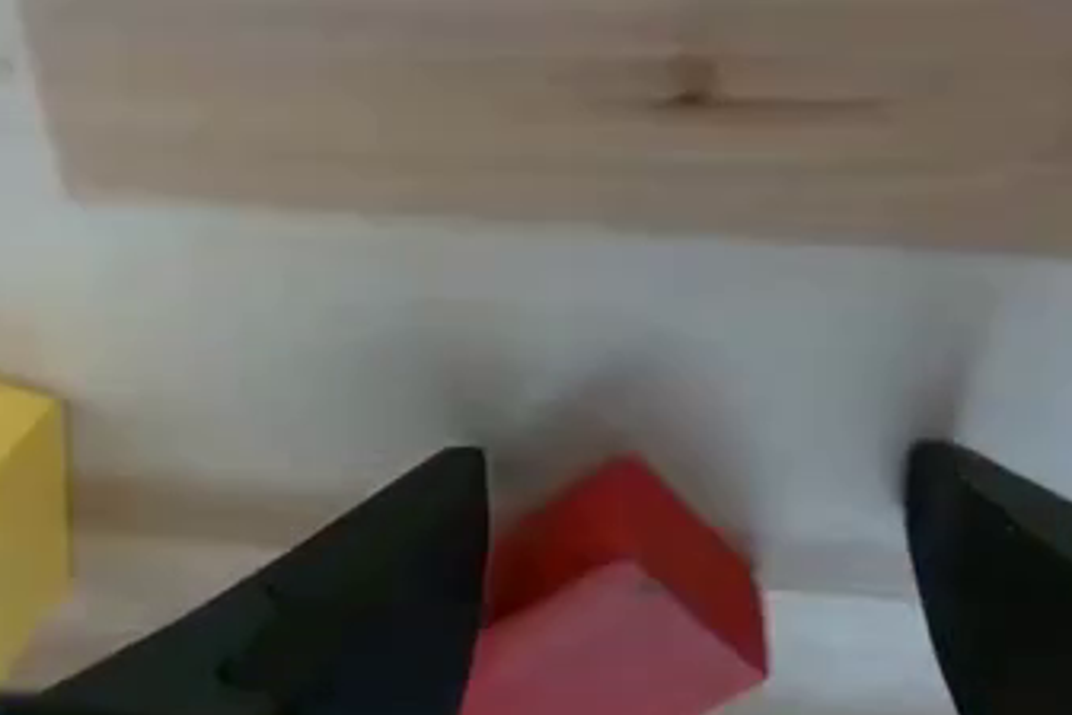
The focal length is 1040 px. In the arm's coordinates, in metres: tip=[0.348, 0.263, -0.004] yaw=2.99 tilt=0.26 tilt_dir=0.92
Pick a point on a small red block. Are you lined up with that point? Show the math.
Small red block: pixel (604, 624)
Spot straight below the gripper: (708, 492)
Offset right in the image ~ -0.010 m
Offset up in the image ~ -0.007 m
Image right, in the arm's axes = (cos(yaw), sin(yaw)) = (cos(2.99), sin(2.99)) = (-0.989, 0.151)
Image up, in the arm's axes = (-sin(yaw), cos(yaw)) = (-0.151, -0.989)
Move = offset right * image right + offset up * image up = -0.010 * (-0.989, 0.151) + (-0.007) * (-0.151, -0.989) = (0.011, 0.005) m
New position = tip + move = (0.348, 0.263) + (0.011, 0.005) = (0.359, 0.268) m
Distance to move = sqrt(0.011**2 + 0.005**2) = 0.012 m
Lined up (within 0.02 m)? 0.012 < 0.02, so yes
